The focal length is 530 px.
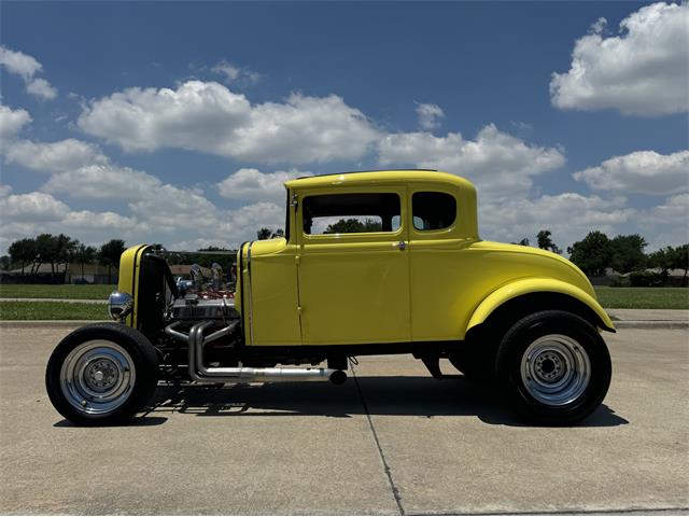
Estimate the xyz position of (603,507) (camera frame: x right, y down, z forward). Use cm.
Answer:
(143, 138, 294)

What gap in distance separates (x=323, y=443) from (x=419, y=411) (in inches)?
49.6

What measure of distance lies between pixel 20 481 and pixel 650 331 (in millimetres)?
11866

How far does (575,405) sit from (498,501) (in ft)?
6.16

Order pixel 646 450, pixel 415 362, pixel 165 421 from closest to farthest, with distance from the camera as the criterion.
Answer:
pixel 646 450 < pixel 165 421 < pixel 415 362

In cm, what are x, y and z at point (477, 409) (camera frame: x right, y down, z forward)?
(126, 144, 505)

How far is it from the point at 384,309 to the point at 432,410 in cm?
109

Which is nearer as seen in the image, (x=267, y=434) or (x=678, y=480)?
(x=678, y=480)

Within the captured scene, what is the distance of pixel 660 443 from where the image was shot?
4.05m

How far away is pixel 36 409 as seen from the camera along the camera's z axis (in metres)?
5.04

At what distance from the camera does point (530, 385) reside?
4633 millimetres

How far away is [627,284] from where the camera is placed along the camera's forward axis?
228ft

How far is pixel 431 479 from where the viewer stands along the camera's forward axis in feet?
10.9

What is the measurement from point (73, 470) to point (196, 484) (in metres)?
0.91

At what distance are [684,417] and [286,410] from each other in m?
3.61

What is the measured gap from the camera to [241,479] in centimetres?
332

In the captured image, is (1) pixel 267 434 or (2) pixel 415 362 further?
(2) pixel 415 362

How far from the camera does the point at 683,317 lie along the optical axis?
13.3 metres

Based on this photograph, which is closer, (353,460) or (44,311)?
(353,460)

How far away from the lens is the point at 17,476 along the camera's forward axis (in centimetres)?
340

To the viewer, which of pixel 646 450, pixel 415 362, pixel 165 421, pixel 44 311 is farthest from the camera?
pixel 44 311

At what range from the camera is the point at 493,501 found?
9.90 ft

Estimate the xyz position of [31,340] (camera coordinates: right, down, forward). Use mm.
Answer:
(-5692, 1499, 9672)
